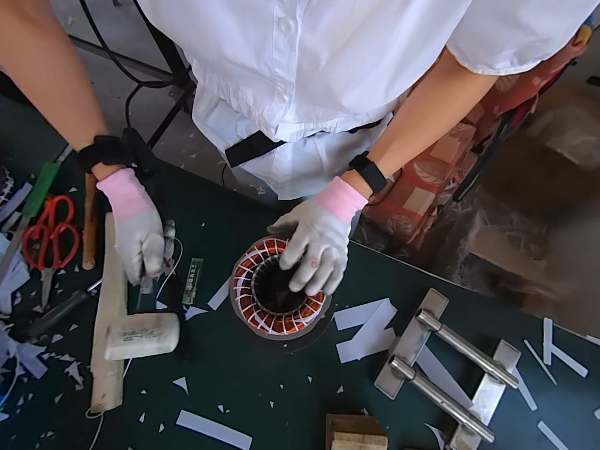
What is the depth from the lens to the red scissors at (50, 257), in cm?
48.8
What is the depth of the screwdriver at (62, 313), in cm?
46.8
